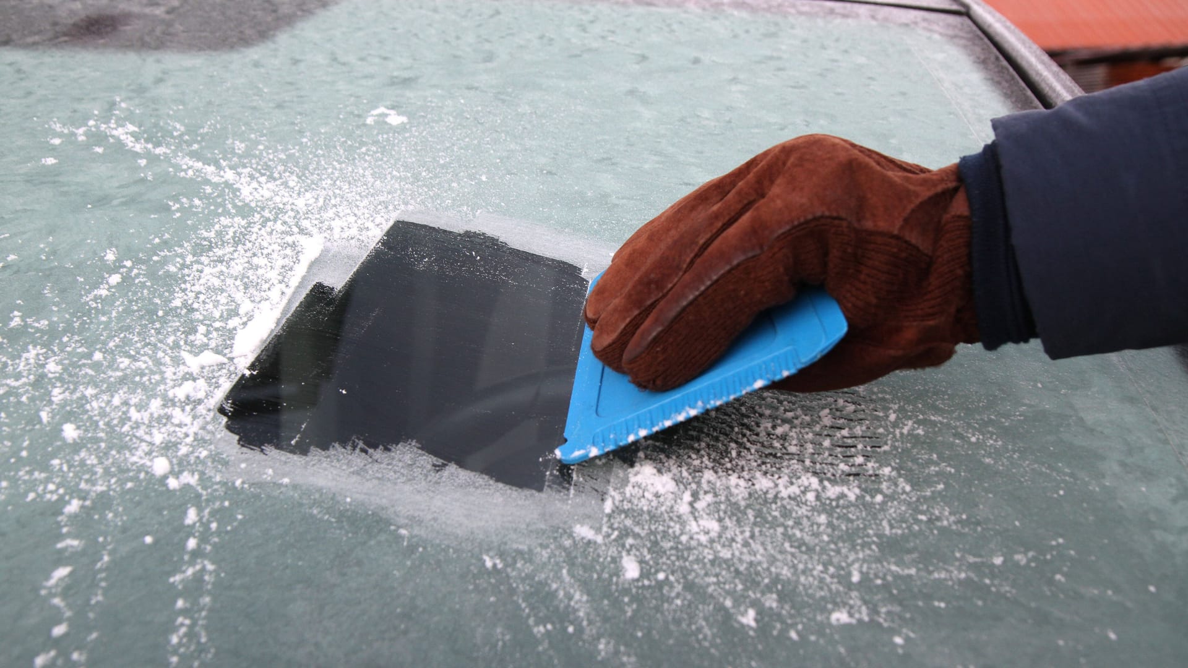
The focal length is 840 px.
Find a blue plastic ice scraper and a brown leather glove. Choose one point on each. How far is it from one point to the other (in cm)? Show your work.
Blue plastic ice scraper: pixel (718, 385), depth: about 39.0 cm
Brown leather glove: pixel (789, 248), depth: about 36.9 cm
Difference in the image plane: about 6.8 cm
Depth difference = 39.0 - 36.9 = 2.1 cm
Total distance = sqrt(difference in the image plane^2 + depth difference^2) = sqrt(6.8^2 + 2.1^2) = 7.1 cm
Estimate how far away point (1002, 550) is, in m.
0.389
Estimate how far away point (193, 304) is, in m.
0.495
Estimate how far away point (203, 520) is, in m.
0.387
